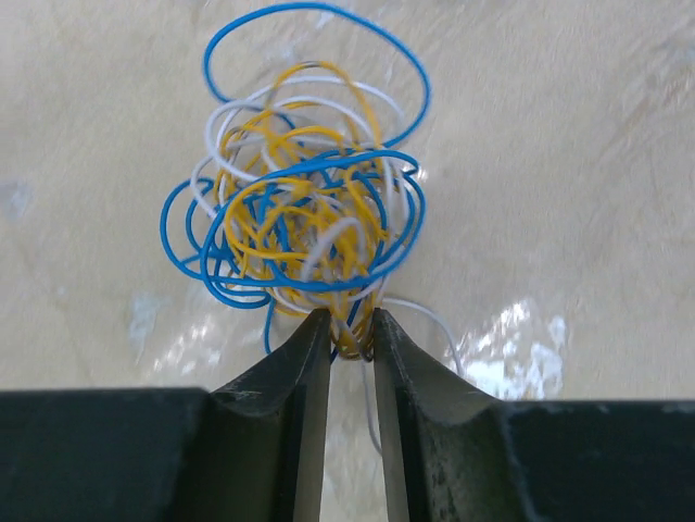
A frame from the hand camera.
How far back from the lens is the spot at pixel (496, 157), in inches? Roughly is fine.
Estimated at 7in.
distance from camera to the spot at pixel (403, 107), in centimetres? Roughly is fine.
Looks like 16cm.
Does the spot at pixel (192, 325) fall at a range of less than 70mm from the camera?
no
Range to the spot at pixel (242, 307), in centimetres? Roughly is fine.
About 15cm from the camera.
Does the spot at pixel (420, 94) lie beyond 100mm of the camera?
yes
